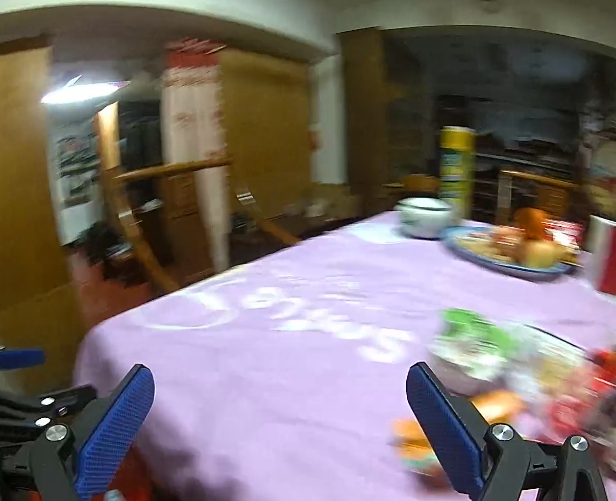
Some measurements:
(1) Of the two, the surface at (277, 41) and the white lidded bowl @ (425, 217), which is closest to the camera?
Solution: The white lidded bowl @ (425, 217), I think.
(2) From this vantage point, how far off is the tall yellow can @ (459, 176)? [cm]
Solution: Around 73.9 cm.
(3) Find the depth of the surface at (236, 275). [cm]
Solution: Roughly 51.9 cm.
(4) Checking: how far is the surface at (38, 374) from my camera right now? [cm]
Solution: It's about 111.9 cm away.
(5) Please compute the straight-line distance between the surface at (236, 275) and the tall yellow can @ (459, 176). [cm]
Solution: Just about 60.8 cm.
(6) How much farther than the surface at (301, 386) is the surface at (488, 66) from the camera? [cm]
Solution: By about 297.0 cm.
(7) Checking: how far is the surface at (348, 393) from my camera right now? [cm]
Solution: Its depth is about 26.9 cm.
